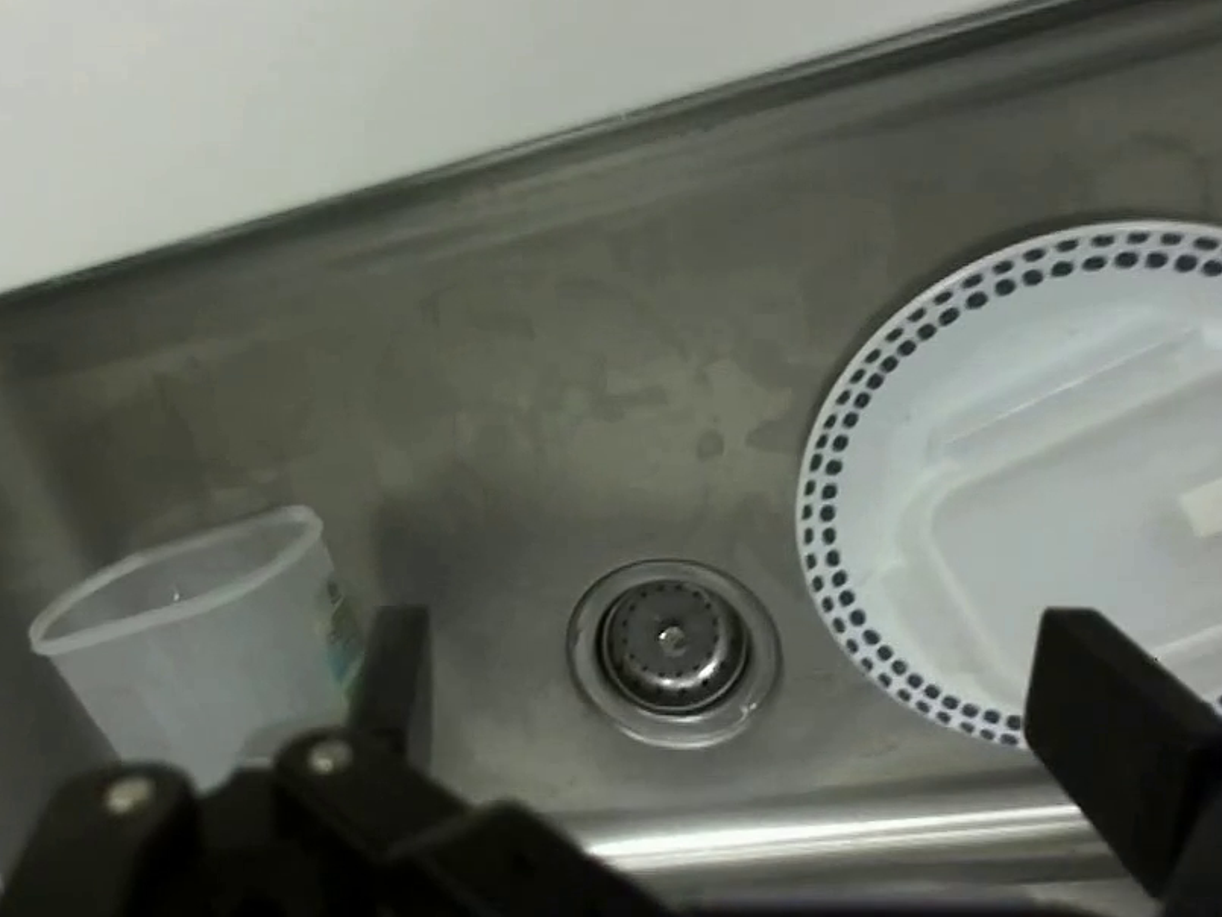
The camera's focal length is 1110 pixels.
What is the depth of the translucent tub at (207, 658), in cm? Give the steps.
Actual size ≈ 13.9 cm
Opposite edges: (81, 705), (346, 603)
Apparent size = √((346 − 81)² + (705 − 603)²) = 284 px
Distance from the camera = focal length × actual size / apparent size = 1110 × 13.9 / 284 = 54.3 cm
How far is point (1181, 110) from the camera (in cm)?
44.2
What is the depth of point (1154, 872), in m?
0.13
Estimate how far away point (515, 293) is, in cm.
52.8
